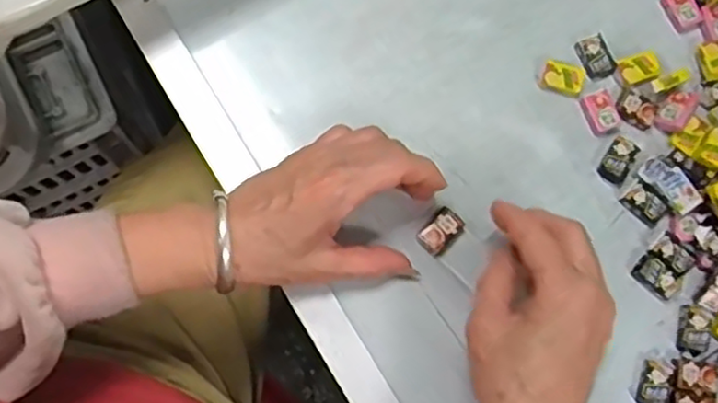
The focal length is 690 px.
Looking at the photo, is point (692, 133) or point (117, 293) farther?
point (692, 133)

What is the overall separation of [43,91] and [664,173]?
54.8 centimetres

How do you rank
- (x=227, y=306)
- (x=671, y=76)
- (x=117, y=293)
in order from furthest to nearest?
(x=227, y=306) → (x=671, y=76) → (x=117, y=293)

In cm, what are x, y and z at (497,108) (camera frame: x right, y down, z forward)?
(8.8, -5.9, 43.7)

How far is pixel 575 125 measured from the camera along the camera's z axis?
434mm

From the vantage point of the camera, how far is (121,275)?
13.49 inches

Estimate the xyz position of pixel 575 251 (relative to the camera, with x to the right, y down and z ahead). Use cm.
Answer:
(11.0, 2.5, 35.1)

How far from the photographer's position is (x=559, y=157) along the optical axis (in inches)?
17.02

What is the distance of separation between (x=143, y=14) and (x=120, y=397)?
0.233m

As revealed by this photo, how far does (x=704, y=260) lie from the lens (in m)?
0.413

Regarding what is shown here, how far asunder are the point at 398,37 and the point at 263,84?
3.59 inches

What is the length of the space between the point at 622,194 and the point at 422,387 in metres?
0.171

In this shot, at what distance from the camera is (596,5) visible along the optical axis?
451 millimetres

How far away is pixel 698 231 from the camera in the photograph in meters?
0.415

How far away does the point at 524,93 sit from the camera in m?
0.439

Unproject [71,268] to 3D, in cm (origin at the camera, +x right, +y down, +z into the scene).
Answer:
(-14.0, 3.2, 33.6)

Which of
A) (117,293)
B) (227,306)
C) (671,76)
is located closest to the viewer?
(117,293)

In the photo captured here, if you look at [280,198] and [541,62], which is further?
[541,62]

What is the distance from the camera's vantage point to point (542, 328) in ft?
1.047

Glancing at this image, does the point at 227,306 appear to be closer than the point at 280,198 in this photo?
No

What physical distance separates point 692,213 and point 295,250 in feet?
0.798

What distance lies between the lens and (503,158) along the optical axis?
0.432 metres

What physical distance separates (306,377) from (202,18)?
67.9 cm
